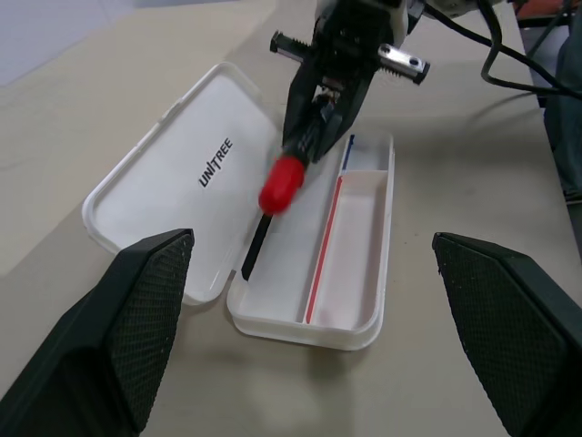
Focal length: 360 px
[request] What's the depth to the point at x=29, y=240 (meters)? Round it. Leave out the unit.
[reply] 0.31
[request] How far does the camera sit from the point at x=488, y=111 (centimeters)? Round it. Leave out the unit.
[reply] 33
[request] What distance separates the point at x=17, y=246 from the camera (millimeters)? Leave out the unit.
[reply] 303
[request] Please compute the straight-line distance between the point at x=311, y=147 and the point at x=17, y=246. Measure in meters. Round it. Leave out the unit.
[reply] 0.27
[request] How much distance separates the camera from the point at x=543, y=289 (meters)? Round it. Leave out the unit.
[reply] 0.07
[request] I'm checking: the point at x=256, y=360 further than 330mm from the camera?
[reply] no
